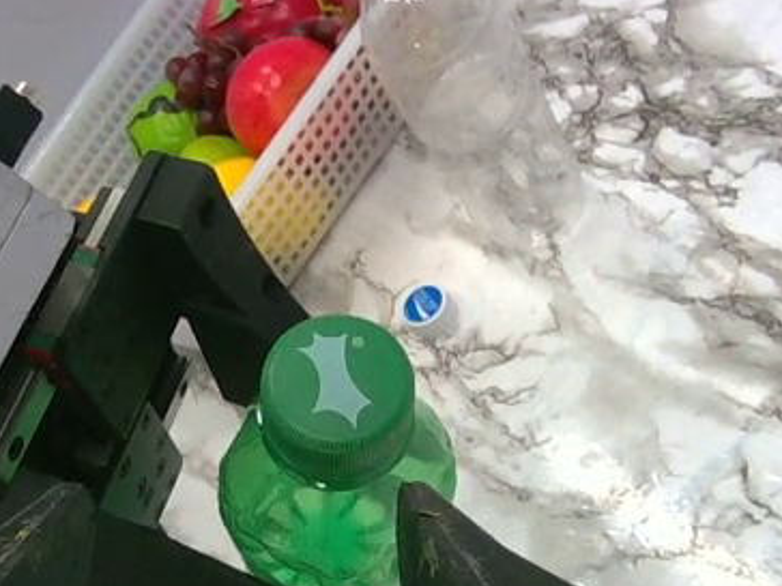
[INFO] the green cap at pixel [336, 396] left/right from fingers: 1.7 cm to the right.
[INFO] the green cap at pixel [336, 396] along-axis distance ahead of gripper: 1.9 cm.
